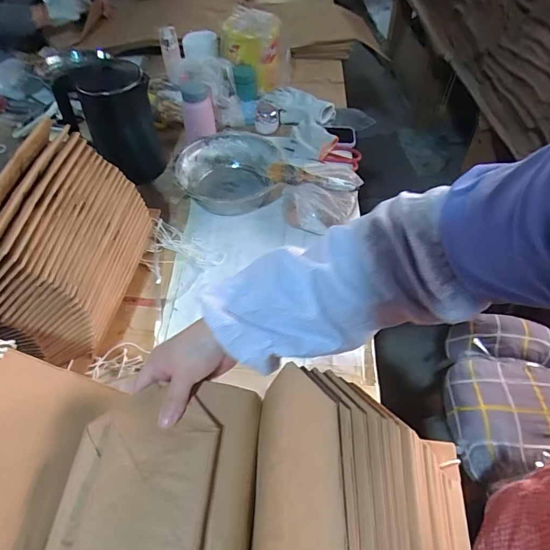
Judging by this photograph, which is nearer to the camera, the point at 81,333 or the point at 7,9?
the point at 81,333

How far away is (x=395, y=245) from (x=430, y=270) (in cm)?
3.4

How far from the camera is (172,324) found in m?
0.673

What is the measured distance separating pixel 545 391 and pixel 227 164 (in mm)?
806

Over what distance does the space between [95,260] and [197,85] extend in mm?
531

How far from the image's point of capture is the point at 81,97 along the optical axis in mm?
794

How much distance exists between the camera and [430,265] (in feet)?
1.073

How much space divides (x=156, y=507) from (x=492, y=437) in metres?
0.648

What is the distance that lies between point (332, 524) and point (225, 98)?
1.010 m

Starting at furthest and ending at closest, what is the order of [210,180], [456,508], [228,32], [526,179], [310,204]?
1. [228,32]
2. [210,180]
3. [310,204]
4. [456,508]
5. [526,179]

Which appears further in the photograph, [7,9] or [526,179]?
[7,9]

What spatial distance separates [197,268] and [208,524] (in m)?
0.487

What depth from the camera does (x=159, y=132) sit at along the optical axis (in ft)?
3.433

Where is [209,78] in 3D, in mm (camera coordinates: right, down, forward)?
(-174, -513, 1051)

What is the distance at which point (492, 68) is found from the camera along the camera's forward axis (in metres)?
1.316

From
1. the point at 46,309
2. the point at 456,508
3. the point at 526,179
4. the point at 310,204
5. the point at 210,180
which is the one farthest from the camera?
the point at 210,180

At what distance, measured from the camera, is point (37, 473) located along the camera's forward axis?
37.6 centimetres

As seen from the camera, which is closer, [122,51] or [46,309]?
[46,309]

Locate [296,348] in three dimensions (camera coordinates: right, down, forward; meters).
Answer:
(0.019, 0.068, 0.372)

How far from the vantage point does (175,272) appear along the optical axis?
74.8cm

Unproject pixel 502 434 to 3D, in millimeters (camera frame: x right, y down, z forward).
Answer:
(407, 288, 746)

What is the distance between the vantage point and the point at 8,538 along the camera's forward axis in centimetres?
34.3

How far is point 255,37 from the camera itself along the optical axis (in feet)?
3.515
